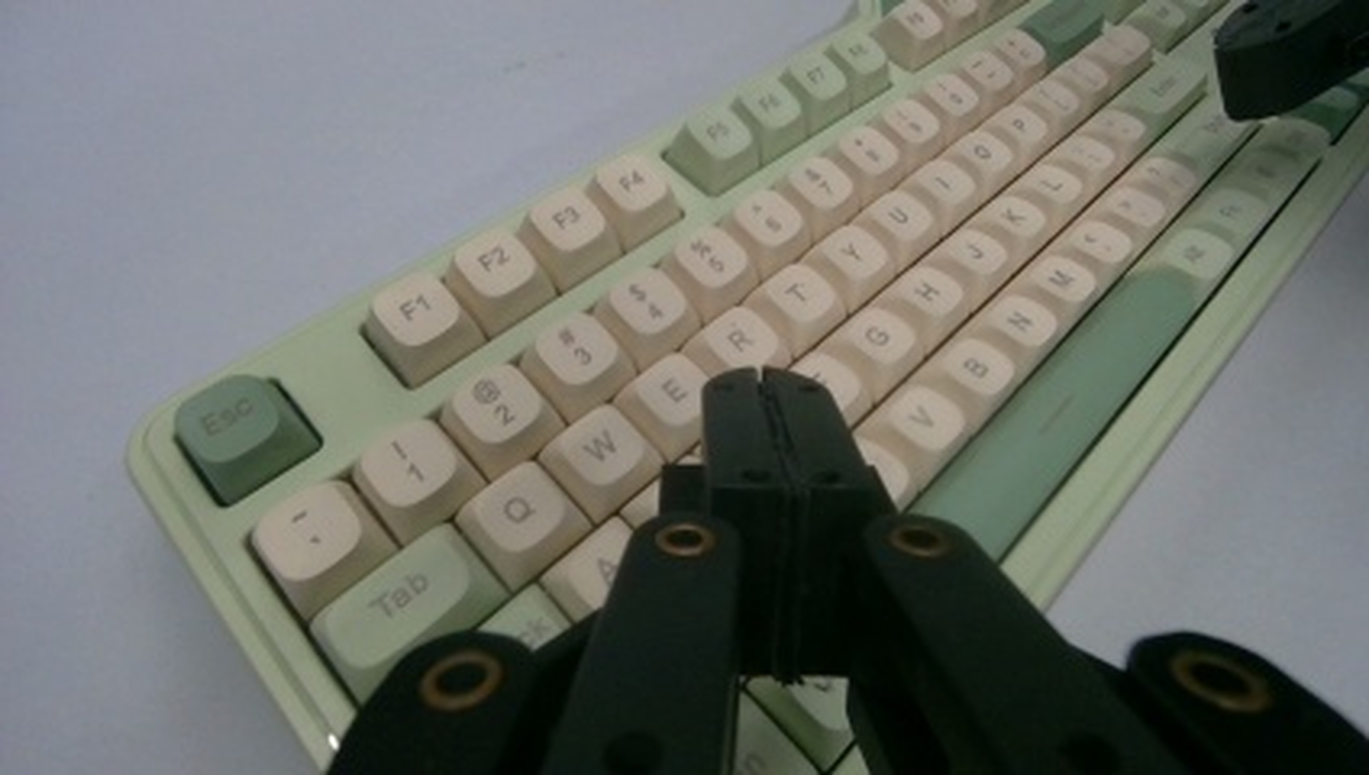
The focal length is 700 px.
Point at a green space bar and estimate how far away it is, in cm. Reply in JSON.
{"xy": [989, 492], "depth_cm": 13.5}
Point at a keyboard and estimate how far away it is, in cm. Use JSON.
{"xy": [967, 221], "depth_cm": 18.2}
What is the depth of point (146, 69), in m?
0.239
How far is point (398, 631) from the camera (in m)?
0.111
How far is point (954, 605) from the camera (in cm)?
6.1
